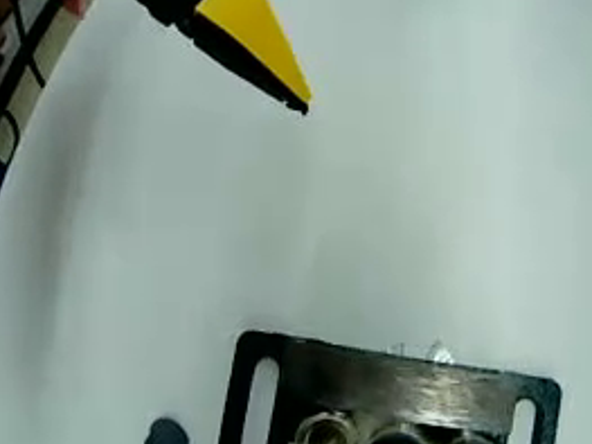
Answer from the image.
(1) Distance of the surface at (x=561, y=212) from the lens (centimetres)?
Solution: Approximately 19.4cm
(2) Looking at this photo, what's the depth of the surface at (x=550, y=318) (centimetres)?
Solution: Approximately 18.0cm
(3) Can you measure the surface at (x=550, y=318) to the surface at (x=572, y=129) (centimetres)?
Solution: Approximately 9.8cm
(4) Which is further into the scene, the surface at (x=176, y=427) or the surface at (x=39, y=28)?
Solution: The surface at (x=39, y=28)
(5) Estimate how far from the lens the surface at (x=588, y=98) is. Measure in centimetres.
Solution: Approximately 21.1cm
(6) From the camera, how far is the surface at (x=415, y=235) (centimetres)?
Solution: Approximately 20.4cm
